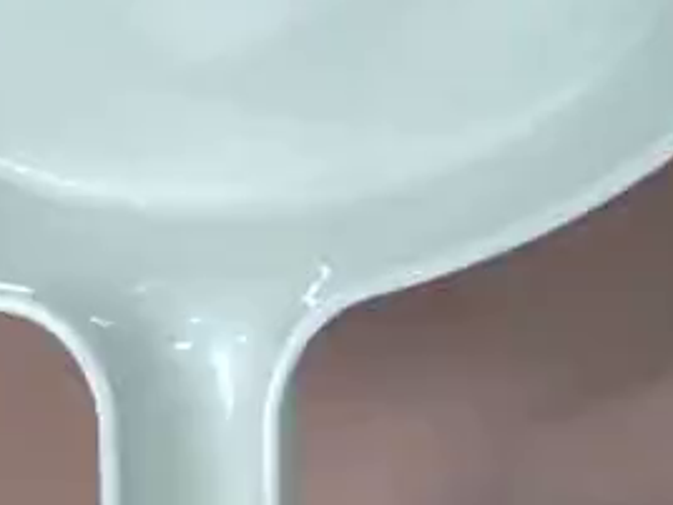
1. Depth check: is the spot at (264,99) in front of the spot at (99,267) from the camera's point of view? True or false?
False.
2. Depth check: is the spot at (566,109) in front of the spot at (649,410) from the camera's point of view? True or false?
True.
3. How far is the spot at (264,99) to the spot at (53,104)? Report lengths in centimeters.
4.5 cm.
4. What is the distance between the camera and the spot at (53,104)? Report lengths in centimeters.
20.6 cm.
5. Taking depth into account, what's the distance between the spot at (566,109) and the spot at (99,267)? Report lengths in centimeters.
9.3 cm.
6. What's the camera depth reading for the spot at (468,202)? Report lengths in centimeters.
17.9 cm.
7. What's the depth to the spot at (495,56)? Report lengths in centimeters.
20.0 cm.
